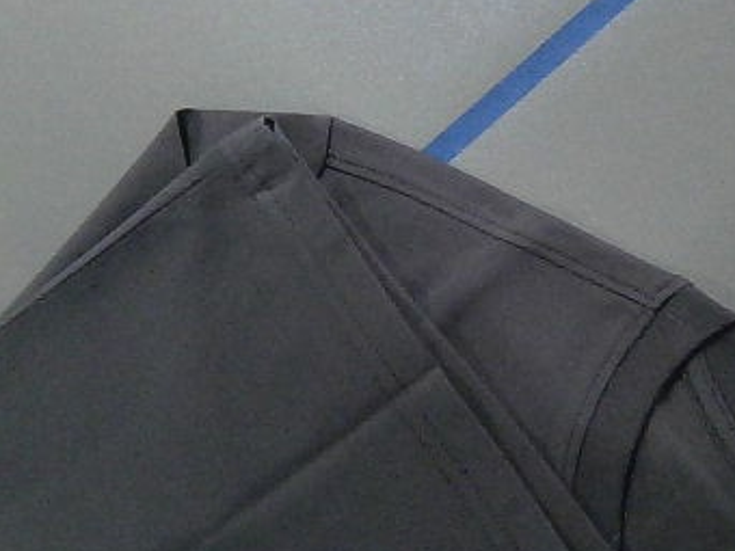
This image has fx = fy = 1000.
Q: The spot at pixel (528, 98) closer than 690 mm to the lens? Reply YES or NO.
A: YES
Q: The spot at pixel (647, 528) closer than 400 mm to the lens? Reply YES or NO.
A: YES
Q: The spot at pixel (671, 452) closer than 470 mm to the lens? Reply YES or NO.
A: YES
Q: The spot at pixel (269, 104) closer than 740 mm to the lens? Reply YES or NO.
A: YES
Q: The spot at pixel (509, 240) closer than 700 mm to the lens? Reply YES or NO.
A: YES
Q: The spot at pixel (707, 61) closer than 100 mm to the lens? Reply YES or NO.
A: NO
